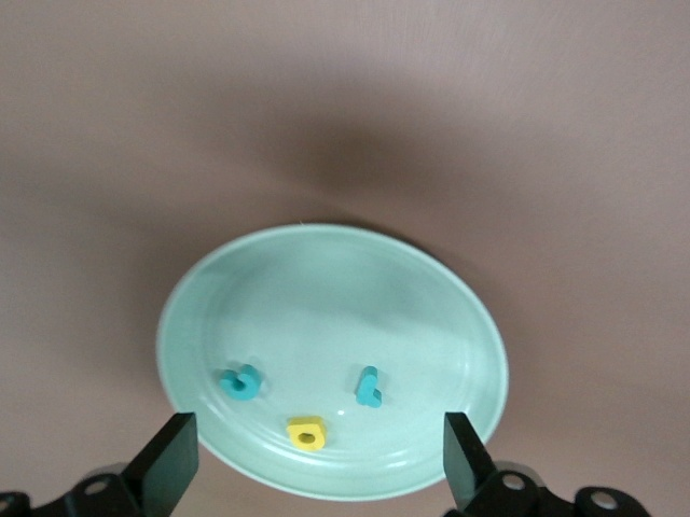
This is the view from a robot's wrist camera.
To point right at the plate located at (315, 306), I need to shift 0.9 cm to the left and 3.0 cm up.
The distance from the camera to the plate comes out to 24.1 cm.
